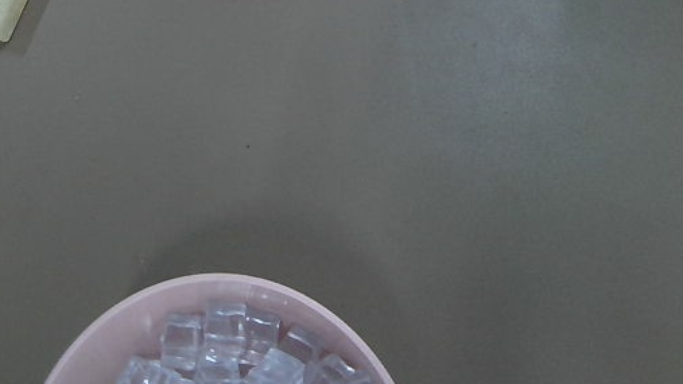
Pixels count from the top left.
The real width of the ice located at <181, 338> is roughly 2.4 cm.
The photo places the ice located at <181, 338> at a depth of 34.9 cm.
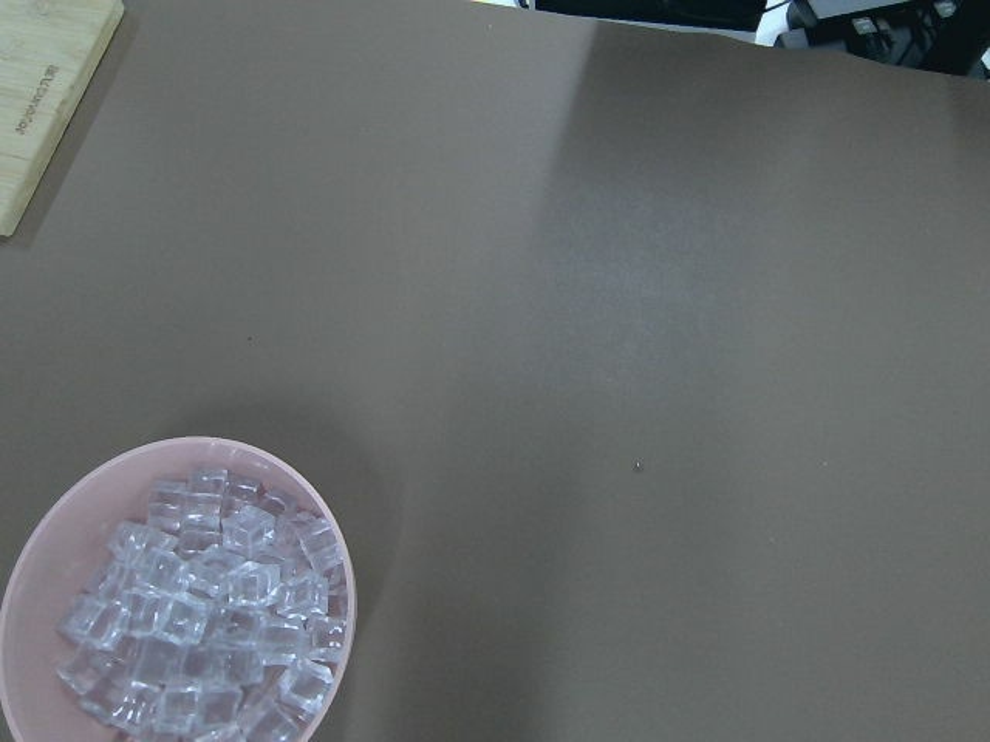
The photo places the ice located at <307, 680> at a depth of 40.5 cm.
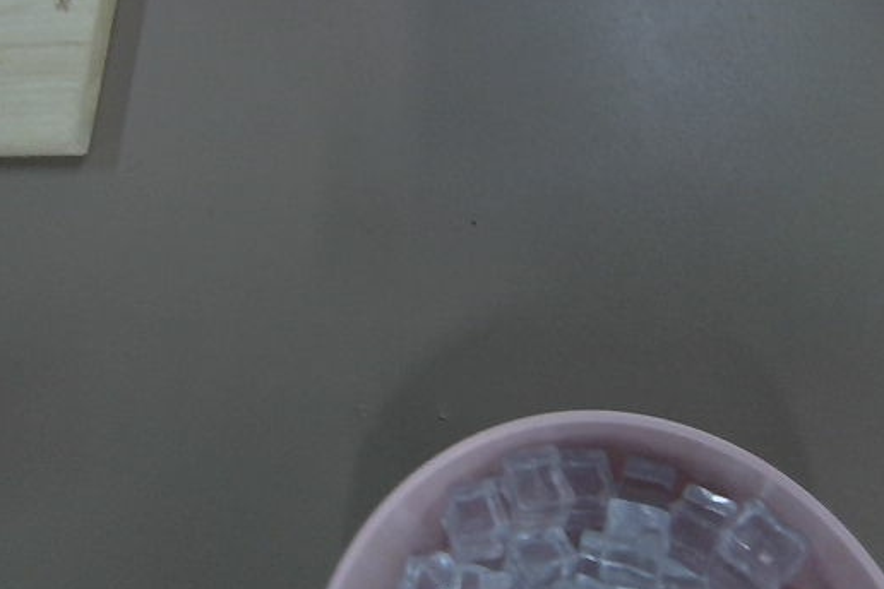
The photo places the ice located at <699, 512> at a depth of 29.5 cm.
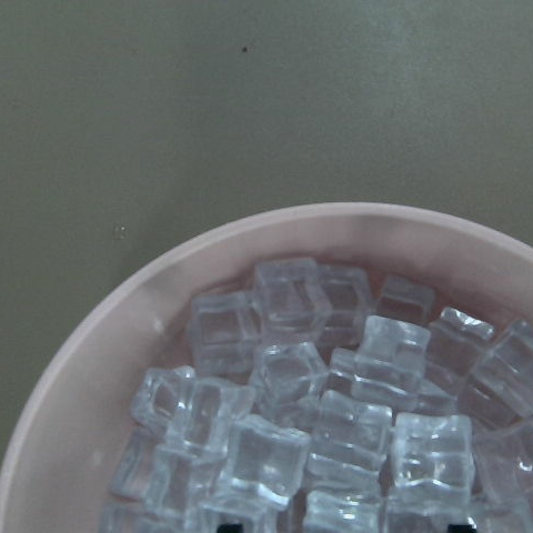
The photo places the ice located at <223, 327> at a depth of 18.3 cm.
